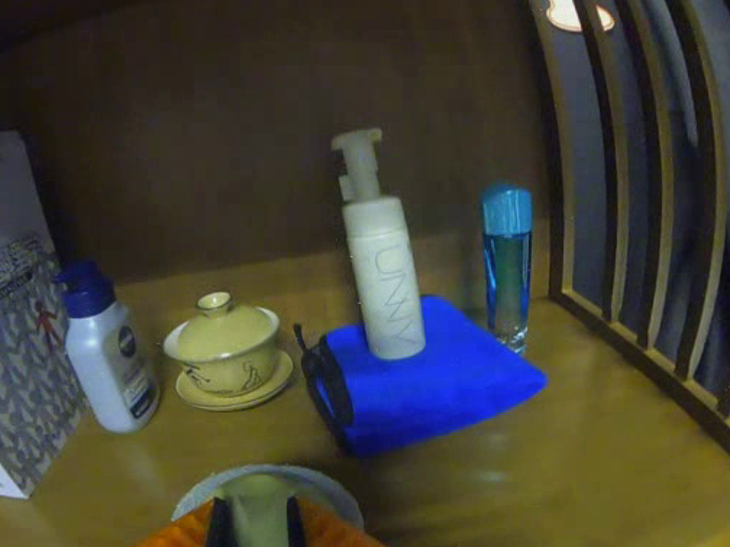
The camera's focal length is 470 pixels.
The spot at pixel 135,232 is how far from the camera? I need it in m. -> 0.362 m
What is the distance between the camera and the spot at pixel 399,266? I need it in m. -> 0.319 m
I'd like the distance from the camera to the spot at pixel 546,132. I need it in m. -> 0.378 m
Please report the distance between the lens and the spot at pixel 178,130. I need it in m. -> 0.341 m
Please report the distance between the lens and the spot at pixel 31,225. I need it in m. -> 0.275 m
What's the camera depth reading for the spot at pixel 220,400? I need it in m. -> 0.295 m
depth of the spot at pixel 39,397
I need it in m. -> 0.247 m
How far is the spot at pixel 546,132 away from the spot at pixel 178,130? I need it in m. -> 0.308 m
